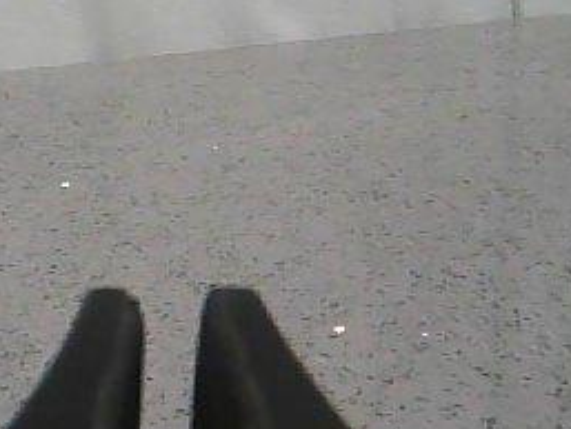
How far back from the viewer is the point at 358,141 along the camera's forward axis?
0.493 metres

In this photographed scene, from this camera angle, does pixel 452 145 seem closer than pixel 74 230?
No

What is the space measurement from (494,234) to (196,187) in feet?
0.397

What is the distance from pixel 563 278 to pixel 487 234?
0.127 feet

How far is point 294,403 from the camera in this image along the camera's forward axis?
0.092 meters

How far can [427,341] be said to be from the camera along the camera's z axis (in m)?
0.341

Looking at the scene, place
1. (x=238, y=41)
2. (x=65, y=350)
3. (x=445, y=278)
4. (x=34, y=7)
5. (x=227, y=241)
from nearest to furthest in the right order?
(x=65, y=350), (x=445, y=278), (x=227, y=241), (x=34, y=7), (x=238, y=41)

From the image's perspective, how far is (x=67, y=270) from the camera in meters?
0.390

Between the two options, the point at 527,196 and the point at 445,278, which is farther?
the point at 527,196

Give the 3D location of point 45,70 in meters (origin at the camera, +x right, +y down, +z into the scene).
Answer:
(-0.137, -0.081, 0.612)

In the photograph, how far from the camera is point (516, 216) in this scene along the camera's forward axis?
0.418 meters

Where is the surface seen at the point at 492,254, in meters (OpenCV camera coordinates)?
(0.070, 0.013, 0.391)

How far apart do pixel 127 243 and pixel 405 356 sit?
0.122 metres

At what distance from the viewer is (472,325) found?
350mm

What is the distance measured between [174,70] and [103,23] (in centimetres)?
5.8

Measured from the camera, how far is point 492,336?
13.49 inches

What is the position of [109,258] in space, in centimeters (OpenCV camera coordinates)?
(-6.3, 1.6, 39.8)

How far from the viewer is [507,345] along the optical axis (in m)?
0.339

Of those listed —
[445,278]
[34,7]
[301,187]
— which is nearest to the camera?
[445,278]

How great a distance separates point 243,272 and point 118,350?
286mm

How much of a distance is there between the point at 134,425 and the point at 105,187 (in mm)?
373

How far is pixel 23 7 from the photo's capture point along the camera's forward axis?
1.963ft

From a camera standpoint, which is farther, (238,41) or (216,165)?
(238,41)
